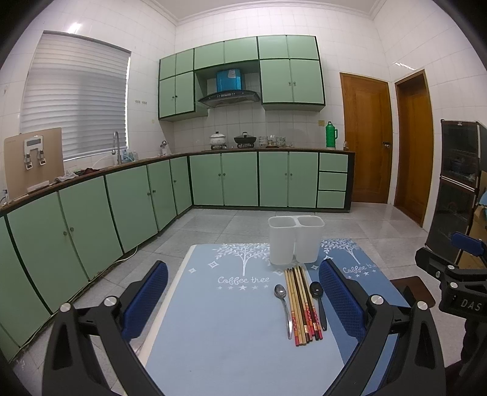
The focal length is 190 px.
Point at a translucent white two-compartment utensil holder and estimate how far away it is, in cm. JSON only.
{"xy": [298, 235], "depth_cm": 47.6}
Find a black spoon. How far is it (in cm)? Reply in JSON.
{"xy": [315, 288], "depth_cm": 38.5}
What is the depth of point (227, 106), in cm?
254.8
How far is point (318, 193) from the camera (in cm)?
215.9
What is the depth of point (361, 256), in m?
0.492
